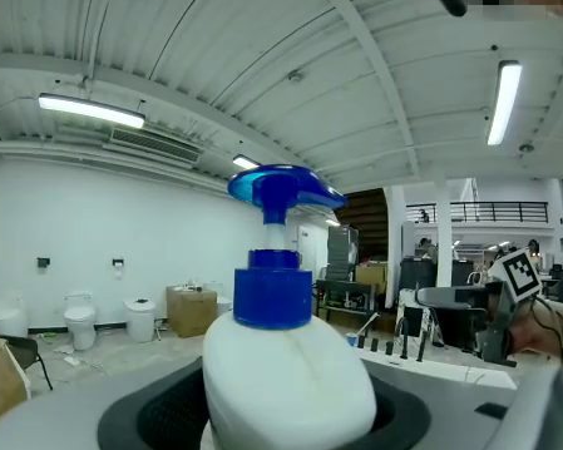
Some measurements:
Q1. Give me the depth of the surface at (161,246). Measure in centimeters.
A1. about 292.1 centimeters

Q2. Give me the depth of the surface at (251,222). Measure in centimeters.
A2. about 454.5 centimeters

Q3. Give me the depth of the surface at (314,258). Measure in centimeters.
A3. about 637.9 centimeters

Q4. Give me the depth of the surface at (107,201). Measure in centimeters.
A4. about 234.5 centimeters

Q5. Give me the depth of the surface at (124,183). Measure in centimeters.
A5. about 258.4 centimeters

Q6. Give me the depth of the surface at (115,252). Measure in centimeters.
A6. about 234.8 centimeters

